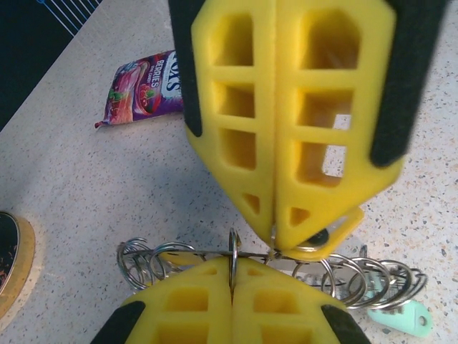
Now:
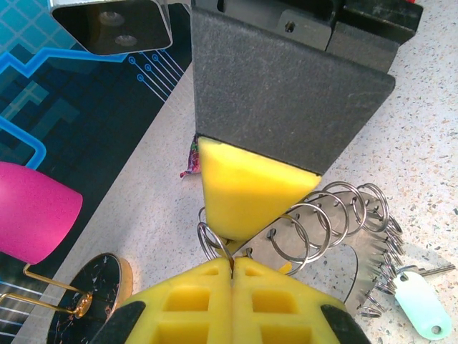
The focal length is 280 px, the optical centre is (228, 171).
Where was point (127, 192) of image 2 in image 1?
[25, 140]
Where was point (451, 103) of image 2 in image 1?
hidden
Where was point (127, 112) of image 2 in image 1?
[21, 40]
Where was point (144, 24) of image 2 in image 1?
moved
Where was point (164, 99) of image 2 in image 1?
[73, 33]
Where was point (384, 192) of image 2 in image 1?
hidden
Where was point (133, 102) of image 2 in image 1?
[30, 29]
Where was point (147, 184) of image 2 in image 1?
[51, 133]
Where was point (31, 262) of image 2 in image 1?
out of view
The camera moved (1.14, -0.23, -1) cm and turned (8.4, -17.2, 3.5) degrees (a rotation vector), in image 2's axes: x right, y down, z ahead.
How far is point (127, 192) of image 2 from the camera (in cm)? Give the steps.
Match in image 1: (25, 140)
Lens distortion: small
Without the rotation = (25, 140) rotated by (-8.4, 17.2, -3.5) degrees = (133, 191)
Shift in x = 133 − 127 = 6 px, too small to triangulate
Depth by eye ≈ 56.1 cm
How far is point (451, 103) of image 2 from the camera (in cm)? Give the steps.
Match in image 1: hidden, so can't triangulate
Depth by eye ≈ 27.0 cm
